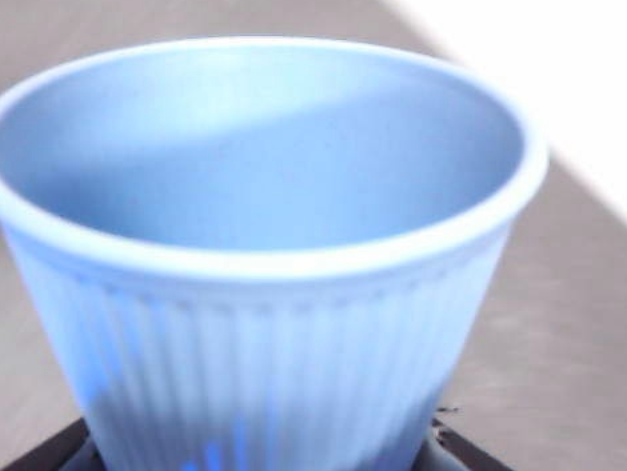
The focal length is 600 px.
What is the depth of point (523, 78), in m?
0.663
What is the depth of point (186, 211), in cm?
11.9
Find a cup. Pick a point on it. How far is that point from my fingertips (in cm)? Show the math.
Where the fingertips would meet: pixel (260, 424), depth ≈ 13.4 cm
Cup: pixel (255, 227), depth ≈ 12.3 cm
Forward = object depth − fingertip depth = 12.3 − 13.4 = -1.1 cm
Right of the fingertips ≈ -0.1 cm
Down from the fingertips ≈ -4.3 cm
Straight-line distance = √(forward² + right² + down²) = √((-1.1)² + (-0.1)² + (-4.3)²) = 4.4 cm
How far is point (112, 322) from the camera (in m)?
0.064
